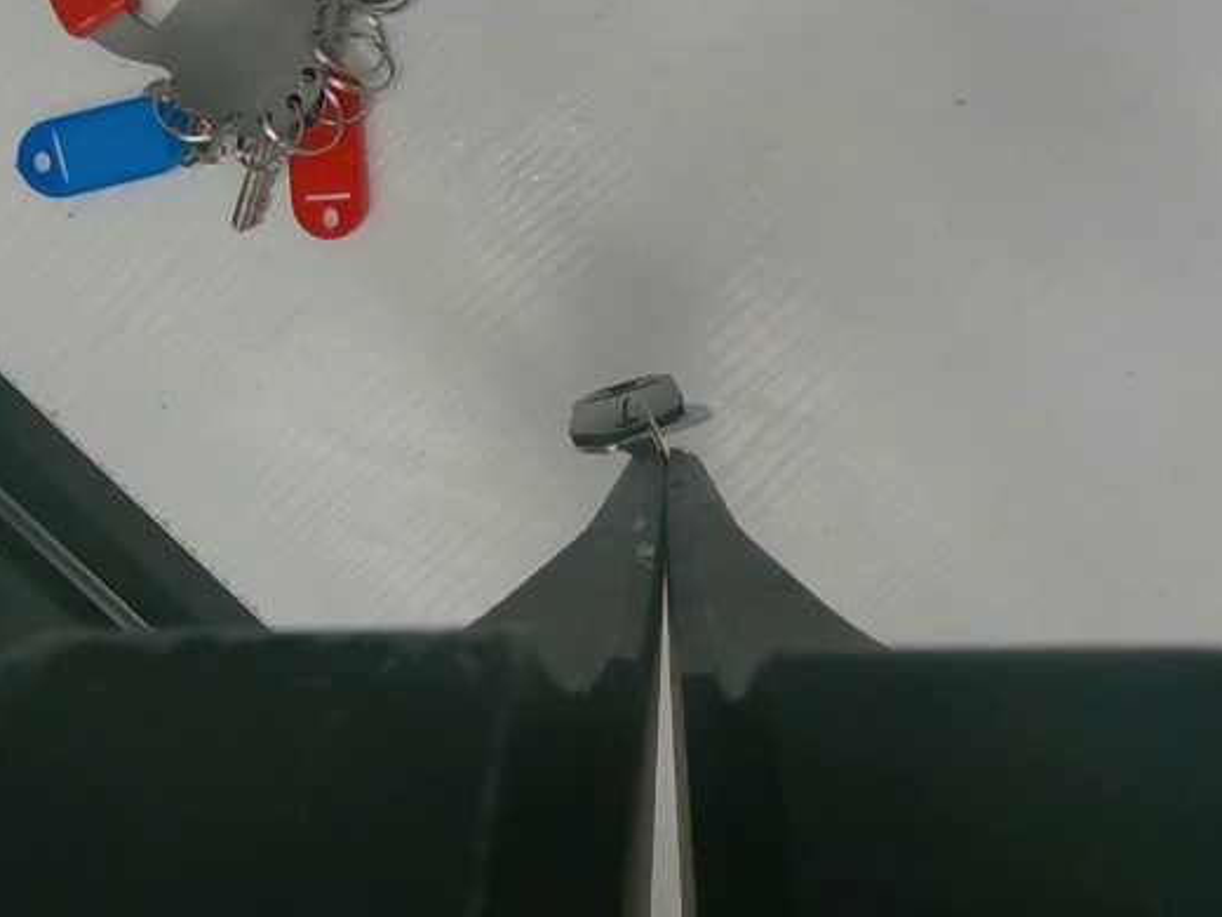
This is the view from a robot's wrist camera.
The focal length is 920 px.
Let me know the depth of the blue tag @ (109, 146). Close to 9.9 inches.
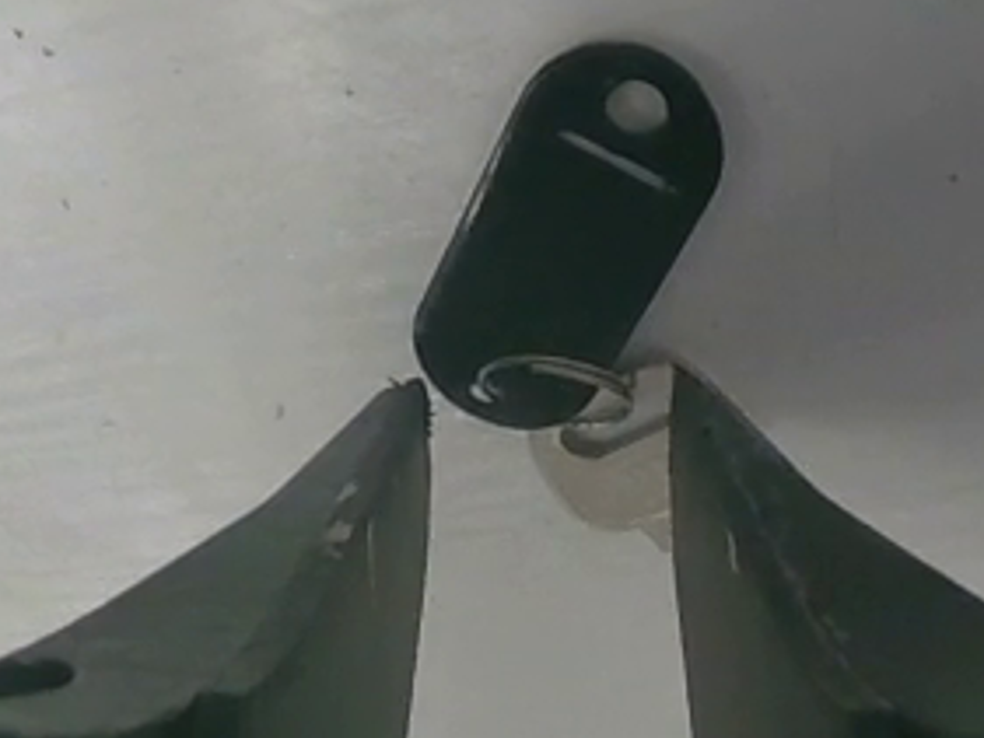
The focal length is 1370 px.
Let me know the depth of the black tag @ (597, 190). Close to 5.5 inches.
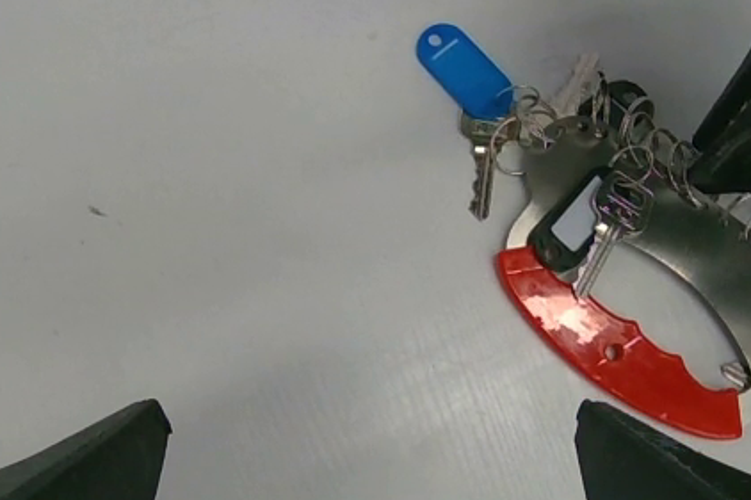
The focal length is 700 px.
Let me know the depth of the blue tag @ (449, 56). Close to 11.2 inches.
